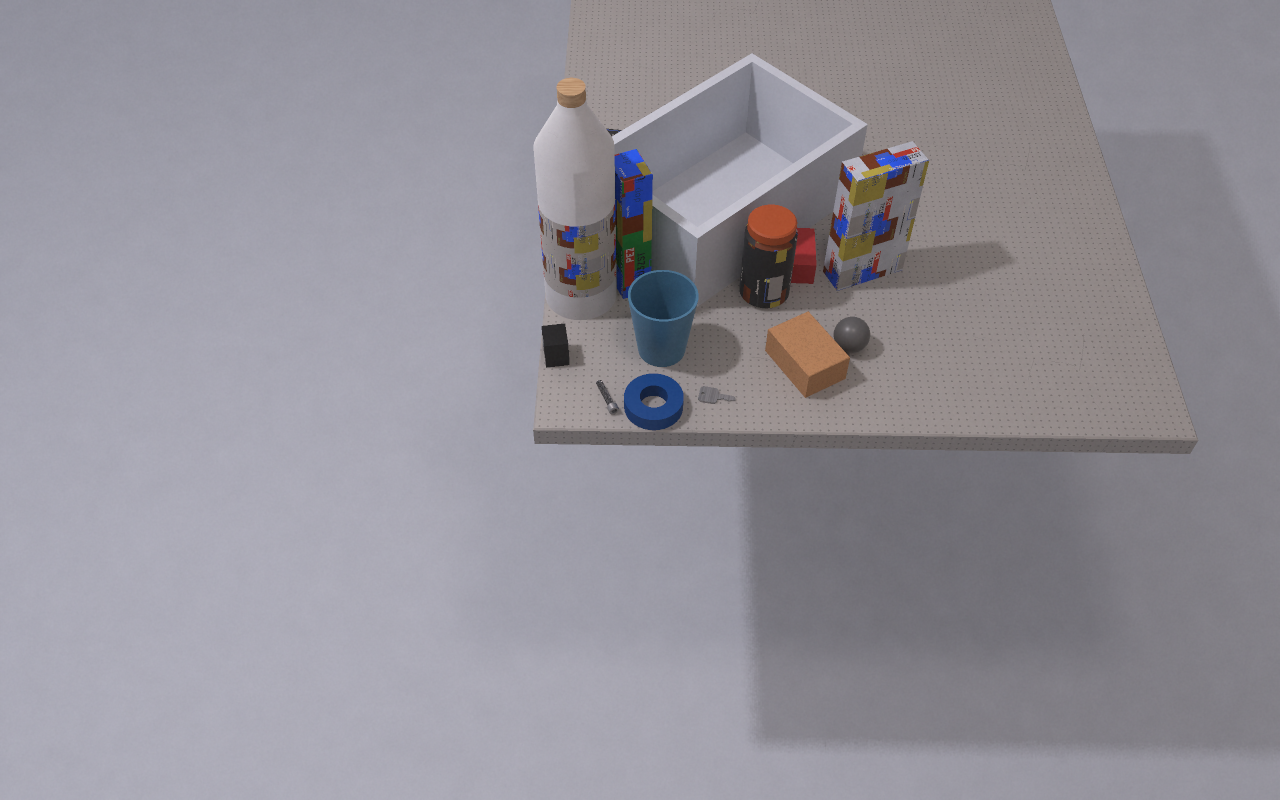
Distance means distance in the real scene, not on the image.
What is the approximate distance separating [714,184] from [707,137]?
0.065m

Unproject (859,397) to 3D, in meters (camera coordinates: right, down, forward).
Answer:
(0.253, -0.003, 1.406)

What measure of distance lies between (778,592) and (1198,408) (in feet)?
3.045

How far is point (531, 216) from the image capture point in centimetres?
266.7

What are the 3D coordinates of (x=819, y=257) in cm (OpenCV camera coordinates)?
(22.8, -18.1, 154.8)

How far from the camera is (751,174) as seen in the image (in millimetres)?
1641

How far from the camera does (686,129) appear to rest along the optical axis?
159.0 centimetres

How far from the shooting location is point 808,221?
1568mm

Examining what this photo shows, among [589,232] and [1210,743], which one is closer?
[589,232]

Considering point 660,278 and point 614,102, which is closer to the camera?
point 660,278

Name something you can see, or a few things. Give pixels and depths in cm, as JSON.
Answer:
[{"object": "cup", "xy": [662, 303], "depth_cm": 143.4}, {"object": "ball", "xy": [852, 334], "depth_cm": 141.7}]

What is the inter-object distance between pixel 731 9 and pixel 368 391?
1008mm

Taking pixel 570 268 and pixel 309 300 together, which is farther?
pixel 309 300

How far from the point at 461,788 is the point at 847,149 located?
1.111 metres

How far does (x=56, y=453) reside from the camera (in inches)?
89.11

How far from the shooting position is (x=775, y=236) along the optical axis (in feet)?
4.580

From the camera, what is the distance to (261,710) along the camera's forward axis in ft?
6.398

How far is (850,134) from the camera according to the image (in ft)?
4.963
